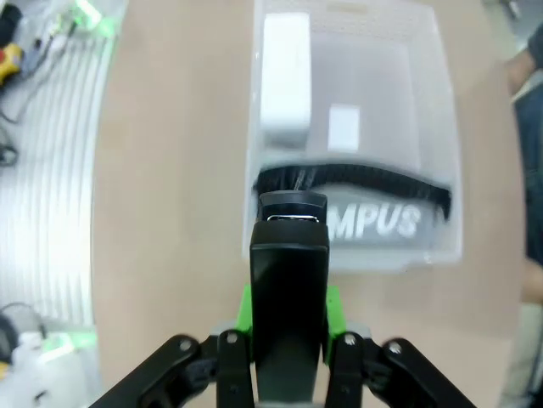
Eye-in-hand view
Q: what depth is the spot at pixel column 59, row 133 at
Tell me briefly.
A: Depth: 513 mm.
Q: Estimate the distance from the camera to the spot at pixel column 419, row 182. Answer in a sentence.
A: The spot at pixel column 419, row 182 sits about 242 mm away.
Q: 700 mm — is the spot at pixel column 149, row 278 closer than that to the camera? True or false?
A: True.
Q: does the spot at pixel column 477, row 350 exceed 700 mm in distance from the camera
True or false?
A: False.
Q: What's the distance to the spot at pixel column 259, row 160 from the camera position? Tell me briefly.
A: Close to 267 mm.
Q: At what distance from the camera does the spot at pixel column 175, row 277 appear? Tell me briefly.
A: Roughly 345 mm from the viewpoint.
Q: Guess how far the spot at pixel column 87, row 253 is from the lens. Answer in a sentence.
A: I'd say 495 mm.
